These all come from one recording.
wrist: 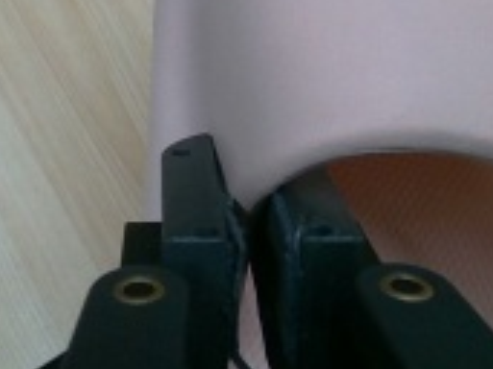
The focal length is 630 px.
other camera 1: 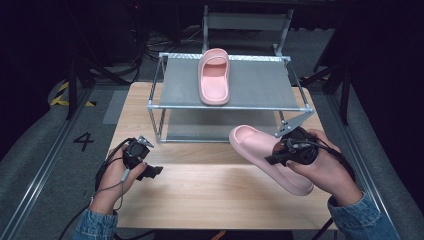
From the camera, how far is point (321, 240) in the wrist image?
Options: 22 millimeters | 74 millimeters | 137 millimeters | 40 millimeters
74 millimeters
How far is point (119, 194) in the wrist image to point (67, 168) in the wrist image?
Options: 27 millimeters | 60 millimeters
27 millimeters
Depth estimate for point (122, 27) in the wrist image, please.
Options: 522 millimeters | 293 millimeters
293 millimeters
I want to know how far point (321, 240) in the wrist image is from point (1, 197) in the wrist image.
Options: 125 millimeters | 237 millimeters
237 millimeters
